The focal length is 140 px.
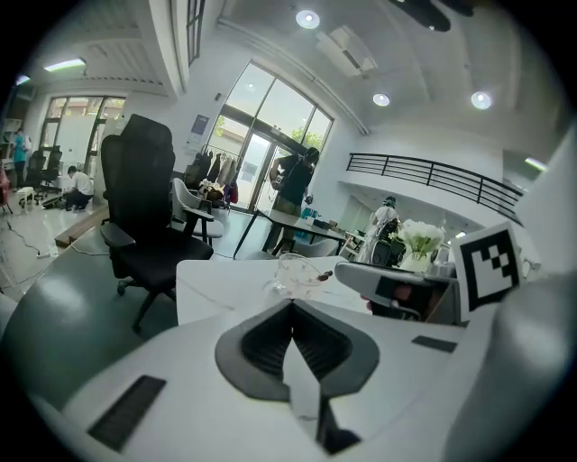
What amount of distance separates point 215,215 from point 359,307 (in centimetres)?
331.1

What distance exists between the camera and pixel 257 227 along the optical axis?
10.392 feet

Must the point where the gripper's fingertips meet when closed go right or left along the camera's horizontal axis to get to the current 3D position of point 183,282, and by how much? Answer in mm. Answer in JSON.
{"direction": "left", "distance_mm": 189}

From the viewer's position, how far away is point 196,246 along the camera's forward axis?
0.767 m

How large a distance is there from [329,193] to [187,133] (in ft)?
15.825

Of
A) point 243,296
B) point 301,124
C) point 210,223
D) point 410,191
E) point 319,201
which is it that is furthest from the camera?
point 319,201

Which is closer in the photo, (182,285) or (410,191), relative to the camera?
(182,285)

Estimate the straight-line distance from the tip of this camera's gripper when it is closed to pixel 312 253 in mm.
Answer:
940

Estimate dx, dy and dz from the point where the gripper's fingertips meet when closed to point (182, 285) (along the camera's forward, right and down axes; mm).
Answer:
(78, -187, 38)

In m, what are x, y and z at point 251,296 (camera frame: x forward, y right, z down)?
(0.241, -0.071, 0.123)

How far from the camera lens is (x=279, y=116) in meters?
3.304

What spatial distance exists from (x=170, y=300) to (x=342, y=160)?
232.08 inches

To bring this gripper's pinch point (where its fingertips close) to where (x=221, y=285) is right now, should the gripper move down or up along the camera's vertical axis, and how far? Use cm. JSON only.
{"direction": "down", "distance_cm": 5.0}

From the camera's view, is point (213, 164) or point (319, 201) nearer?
point (213, 164)

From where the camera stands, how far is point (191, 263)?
24.9 cm

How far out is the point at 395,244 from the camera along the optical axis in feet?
7.442

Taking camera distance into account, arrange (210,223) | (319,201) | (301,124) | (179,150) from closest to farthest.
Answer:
(210,223), (179,150), (301,124), (319,201)

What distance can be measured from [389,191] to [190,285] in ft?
15.683

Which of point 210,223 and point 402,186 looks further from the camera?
point 402,186

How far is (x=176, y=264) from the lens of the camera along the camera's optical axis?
551 mm

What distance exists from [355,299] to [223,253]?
170.3cm

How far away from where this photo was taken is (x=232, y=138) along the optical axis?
2.985m

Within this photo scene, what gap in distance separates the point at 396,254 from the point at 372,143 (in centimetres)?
414.9

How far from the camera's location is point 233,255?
5.611ft

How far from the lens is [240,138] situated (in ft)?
10.104

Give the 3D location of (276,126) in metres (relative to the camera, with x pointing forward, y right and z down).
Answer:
(3.383, -0.355, -3.052)

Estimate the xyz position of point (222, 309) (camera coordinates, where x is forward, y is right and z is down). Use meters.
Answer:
(0.187, -0.105, 0.124)
